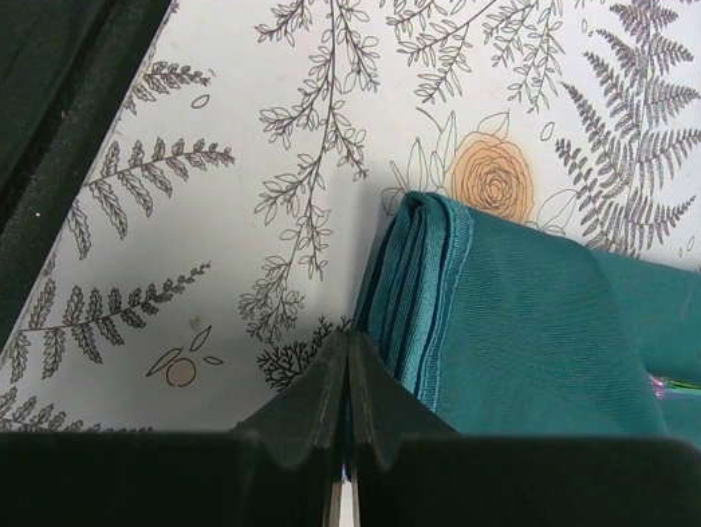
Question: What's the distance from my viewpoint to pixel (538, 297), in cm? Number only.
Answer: 17.1

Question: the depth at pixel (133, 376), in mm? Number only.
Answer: 126

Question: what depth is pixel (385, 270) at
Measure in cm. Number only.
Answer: 15.4

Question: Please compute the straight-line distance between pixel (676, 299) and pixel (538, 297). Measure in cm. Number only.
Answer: 8.7

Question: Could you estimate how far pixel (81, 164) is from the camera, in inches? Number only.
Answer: 4.7

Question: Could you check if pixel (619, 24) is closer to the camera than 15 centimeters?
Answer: no

